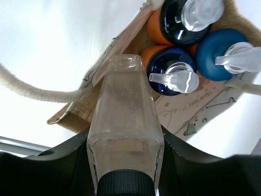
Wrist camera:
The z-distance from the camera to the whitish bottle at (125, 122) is 3.6 in.
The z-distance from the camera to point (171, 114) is 9.2 in.
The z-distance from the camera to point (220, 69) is 6.4 in.
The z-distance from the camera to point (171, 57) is 6.4 in.
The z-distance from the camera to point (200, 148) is 14.4 in.
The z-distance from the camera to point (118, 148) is 3.3 in.
